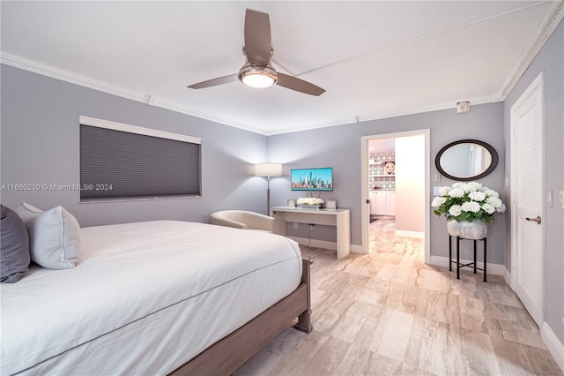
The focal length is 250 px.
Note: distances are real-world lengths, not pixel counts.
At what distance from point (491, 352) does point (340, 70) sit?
263 centimetres

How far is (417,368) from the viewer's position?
5.36ft

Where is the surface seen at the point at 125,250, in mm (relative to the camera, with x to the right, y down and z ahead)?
(-988, 393, 1565)

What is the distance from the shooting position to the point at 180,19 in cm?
178

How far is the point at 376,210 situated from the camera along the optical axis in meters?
8.44

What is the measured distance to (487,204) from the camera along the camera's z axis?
2859mm

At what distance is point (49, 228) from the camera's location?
49.8 inches

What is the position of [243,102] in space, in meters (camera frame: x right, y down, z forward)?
(-0.54, -1.19, 3.46)

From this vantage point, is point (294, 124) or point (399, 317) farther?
point (294, 124)

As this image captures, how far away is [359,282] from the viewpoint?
3049mm

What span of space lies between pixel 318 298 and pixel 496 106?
11.0 feet

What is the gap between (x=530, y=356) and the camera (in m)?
1.72

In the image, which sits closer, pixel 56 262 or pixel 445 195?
pixel 56 262

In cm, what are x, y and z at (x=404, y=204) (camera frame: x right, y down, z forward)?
(280, 37, 564)

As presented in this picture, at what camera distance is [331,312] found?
2.35m

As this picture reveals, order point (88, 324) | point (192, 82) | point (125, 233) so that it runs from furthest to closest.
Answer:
point (192, 82)
point (125, 233)
point (88, 324)

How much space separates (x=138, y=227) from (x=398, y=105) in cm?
369

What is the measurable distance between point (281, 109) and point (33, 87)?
2759mm

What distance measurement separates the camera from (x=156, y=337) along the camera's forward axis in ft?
3.51

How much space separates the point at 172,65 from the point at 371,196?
24.6 feet

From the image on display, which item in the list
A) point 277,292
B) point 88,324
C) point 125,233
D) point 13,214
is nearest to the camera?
point 88,324

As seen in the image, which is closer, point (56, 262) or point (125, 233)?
point (56, 262)

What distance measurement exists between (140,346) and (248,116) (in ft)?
11.7
